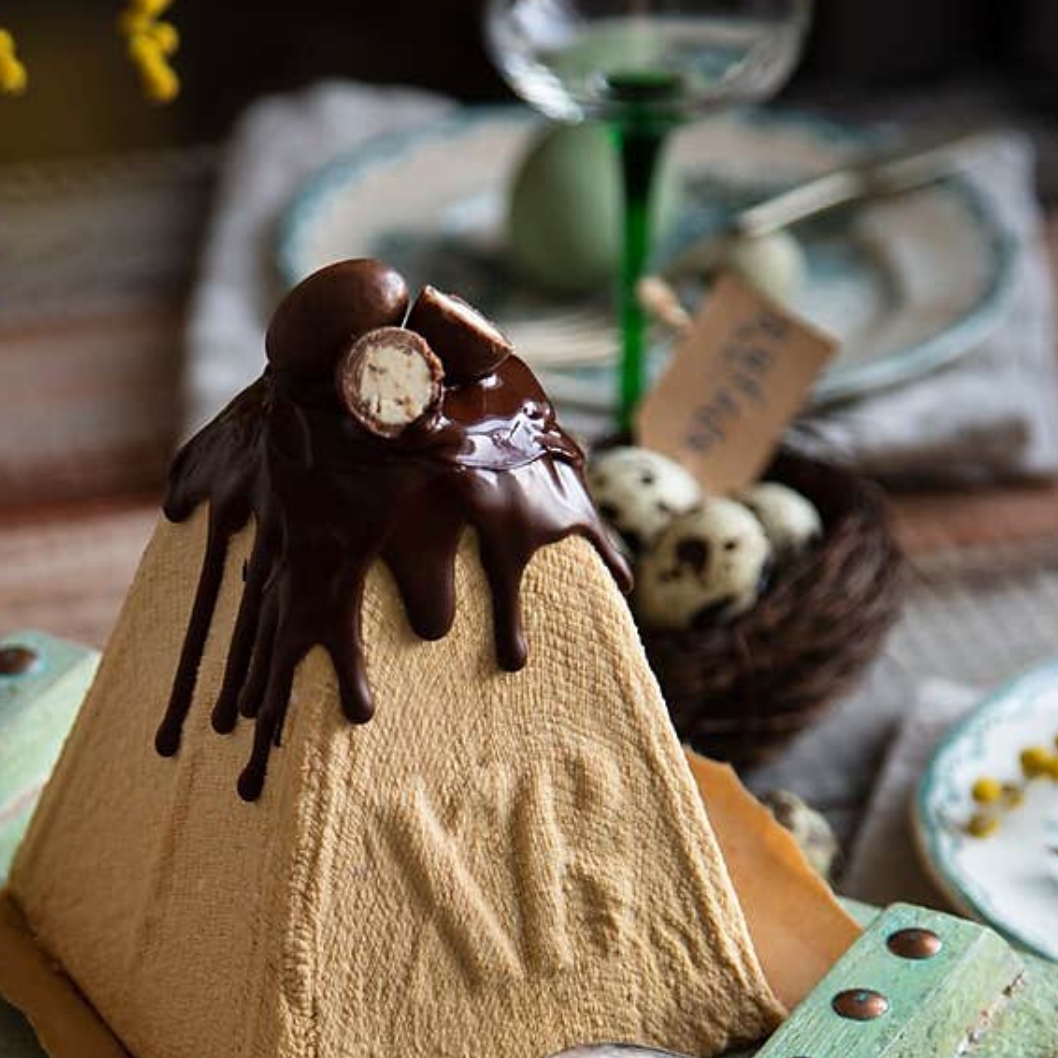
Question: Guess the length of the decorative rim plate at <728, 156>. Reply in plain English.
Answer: At its longest, the decorative rim plate at <728, 156> measures roughly 0.22 meters.

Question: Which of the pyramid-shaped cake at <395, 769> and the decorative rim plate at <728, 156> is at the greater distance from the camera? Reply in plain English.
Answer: Of the pair the pyramid-shaped cake at <395, 769> and the decorative rim plate at <728, 156>, the one farther out is the decorative rim plate.

